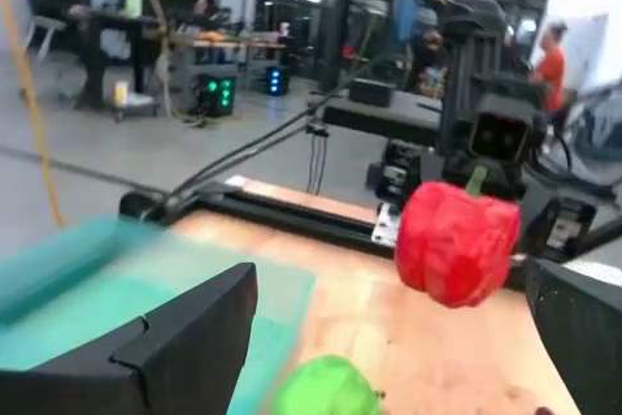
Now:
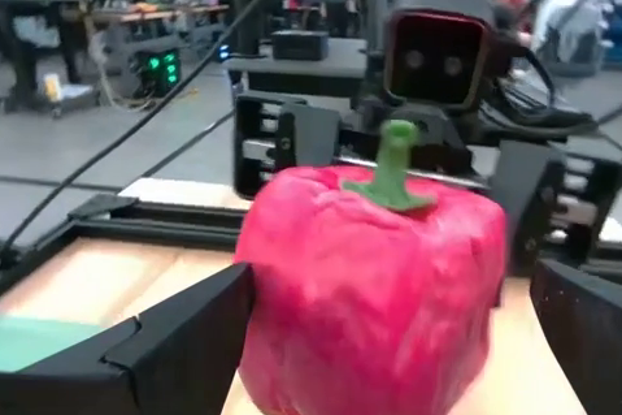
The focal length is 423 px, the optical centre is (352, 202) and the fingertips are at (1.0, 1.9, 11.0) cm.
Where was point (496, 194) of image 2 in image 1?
[520, 207]
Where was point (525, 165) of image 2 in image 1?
[538, 197]
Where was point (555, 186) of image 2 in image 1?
[555, 213]
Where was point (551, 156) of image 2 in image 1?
[554, 195]
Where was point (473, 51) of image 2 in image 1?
[520, 134]
